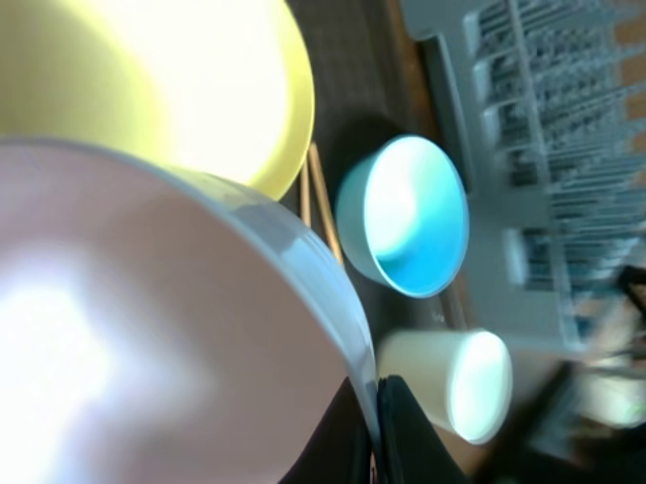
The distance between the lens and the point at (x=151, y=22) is 254 millimeters.
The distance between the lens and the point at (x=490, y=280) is 421 millimeters.
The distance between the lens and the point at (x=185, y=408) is 141 millimeters.
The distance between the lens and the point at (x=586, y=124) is 585 millimeters.
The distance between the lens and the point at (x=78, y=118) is 233 millimeters.
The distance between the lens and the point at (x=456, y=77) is 379 millimeters.
